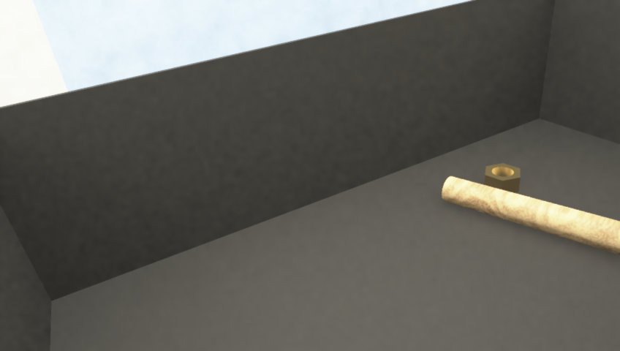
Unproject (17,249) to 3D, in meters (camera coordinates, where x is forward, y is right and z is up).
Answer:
(0.339, -0.222, -0.056)

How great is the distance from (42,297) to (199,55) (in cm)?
48.6

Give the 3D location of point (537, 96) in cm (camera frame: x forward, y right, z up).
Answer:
(56.9, 29.0, 10.0)

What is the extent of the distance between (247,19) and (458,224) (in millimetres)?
505

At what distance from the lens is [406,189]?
47.2 cm

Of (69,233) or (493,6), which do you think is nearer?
(69,233)

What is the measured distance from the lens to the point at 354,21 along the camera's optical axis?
0.79m

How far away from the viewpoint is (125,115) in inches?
13.82

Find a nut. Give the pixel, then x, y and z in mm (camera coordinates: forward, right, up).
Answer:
[501,181], at (434, 186, -6)

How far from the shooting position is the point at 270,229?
437mm

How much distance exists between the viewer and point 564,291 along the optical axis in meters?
0.32

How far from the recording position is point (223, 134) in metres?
0.39

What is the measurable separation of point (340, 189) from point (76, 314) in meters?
0.27

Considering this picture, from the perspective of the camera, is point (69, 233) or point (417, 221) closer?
point (69, 233)

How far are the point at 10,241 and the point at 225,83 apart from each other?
0.661 ft

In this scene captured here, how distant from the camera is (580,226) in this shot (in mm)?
354

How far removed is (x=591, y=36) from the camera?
0.49 meters
